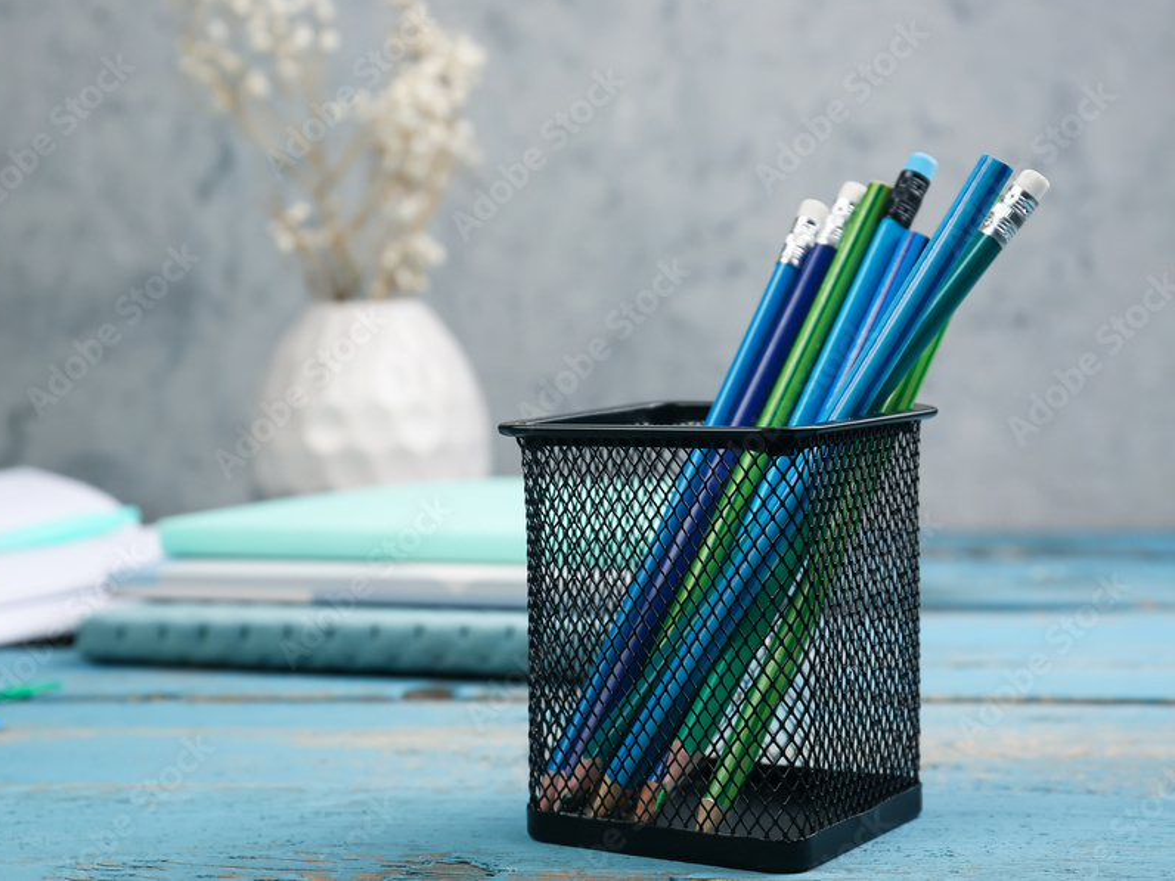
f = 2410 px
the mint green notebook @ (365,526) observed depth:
0.788 m
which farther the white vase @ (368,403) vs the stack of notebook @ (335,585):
the white vase
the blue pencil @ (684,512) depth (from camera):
0.579 m
